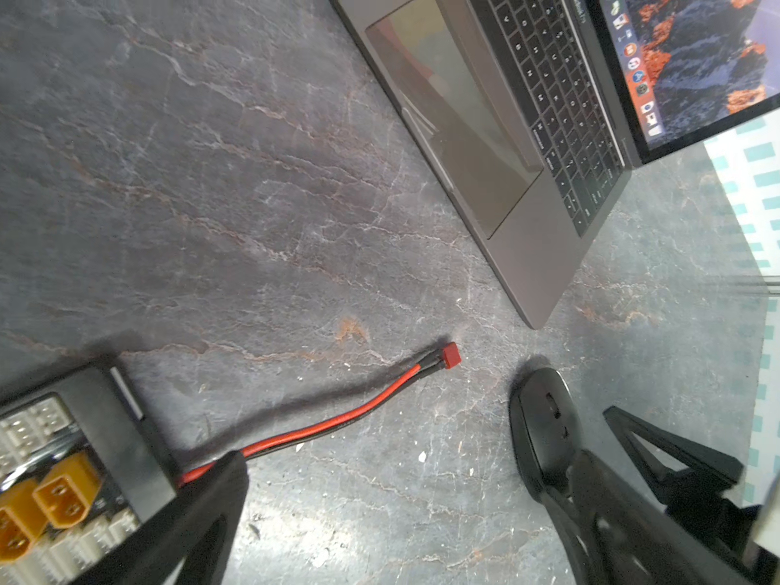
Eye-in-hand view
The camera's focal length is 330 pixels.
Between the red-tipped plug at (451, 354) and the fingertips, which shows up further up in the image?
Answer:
The red-tipped plug at (451, 354).
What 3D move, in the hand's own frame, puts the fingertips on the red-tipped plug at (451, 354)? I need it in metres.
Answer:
0.029m to the right, 0.042m down, 0.103m forward.
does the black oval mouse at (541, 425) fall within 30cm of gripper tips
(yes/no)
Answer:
Yes.
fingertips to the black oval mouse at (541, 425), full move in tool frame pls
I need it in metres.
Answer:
0.100m to the right, 0.108m down, 0.110m forward.
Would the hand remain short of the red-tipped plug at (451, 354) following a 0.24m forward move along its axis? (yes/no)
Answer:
No.
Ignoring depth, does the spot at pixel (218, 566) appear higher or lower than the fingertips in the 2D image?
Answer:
Lower.
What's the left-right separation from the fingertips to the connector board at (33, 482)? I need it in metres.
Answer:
0.118m to the left.
